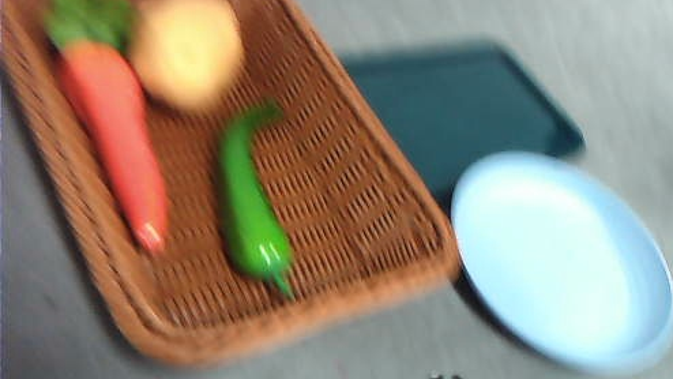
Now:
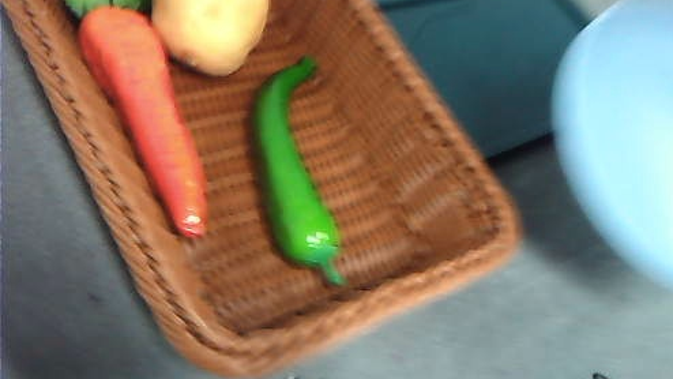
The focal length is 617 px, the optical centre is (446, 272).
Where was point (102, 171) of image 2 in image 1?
[69, 177]
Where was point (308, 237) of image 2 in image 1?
[260, 250]
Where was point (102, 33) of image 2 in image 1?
[80, 64]
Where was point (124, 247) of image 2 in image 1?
[83, 243]
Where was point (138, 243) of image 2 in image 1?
[96, 240]
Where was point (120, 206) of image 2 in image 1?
[83, 208]
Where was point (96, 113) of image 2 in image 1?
[68, 130]
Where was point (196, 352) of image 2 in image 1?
[145, 339]
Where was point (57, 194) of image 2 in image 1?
[25, 206]
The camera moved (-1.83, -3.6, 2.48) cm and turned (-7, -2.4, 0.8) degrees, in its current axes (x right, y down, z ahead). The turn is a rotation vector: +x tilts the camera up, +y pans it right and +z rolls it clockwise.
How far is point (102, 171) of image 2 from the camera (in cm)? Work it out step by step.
Same point in image 1: (69, 177)
Lens distortion: small
With the camera's turn undone = (69, 177) rotated by (7, 2.4, -0.8) degrees = (93, 106)
Shift in y = 106 − 171 = -65 px
Pixels from centre = 106 − 272 = -166 px
Depth = (focal length × move down − pixels from centre × move ahead) / shift = (617 × (-3.6) − (-166) × 2.48) / (-65) = (-2221.2 − (-411.68)) / (-65) = -1809.52 / (-65) = 27.8 cm
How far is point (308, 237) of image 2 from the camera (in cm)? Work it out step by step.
Same point in image 1: (260, 250)
Lens distortion: small
With the camera's turn undone = (260, 250) rotated by (7, 2.4, -0.8) degrees = (285, 177)
Shift in y = 177 − 237 = -60 px
Pixels from centre = 177 − 272 = -95 px
Depth = (focal length × move down − pixels from centre × move ahead) / shift = (617 × (-3.6) − (-95) × 2.48) / (-60) = (-2221.2 − (-235.6)) / (-60) = -1985.6 / (-60) = 33.1 cm
